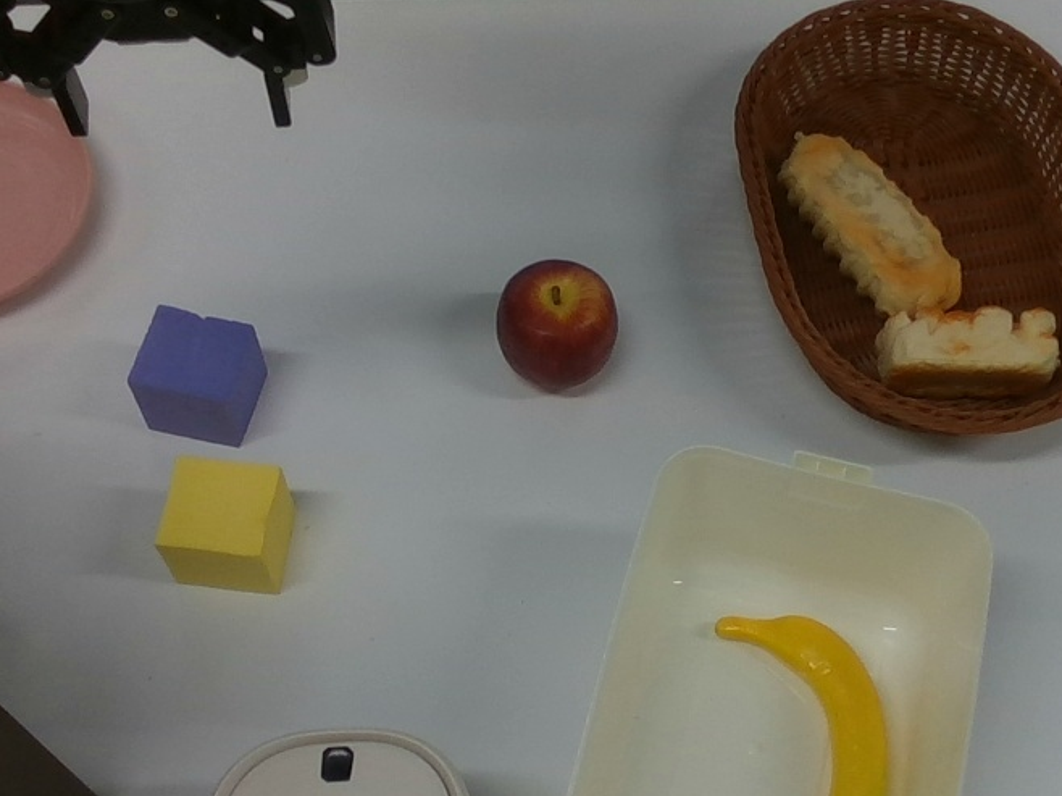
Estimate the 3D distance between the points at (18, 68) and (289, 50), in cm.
11.8
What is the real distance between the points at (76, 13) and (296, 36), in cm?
8.9
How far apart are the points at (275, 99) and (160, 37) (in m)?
0.06
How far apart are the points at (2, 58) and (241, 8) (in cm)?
10.3
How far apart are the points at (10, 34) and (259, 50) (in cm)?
10.7
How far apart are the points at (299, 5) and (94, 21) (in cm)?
8.3
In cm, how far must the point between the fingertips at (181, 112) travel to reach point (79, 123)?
4.6
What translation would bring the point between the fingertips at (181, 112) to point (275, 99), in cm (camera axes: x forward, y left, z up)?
-1.9, -4.8, 0.1
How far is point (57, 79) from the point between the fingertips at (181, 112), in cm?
6.2
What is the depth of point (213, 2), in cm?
59.7
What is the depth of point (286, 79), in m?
0.65
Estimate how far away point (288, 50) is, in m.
0.64
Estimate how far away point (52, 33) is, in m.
0.61
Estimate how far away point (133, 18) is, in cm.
60.0
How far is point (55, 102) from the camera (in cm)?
65.2
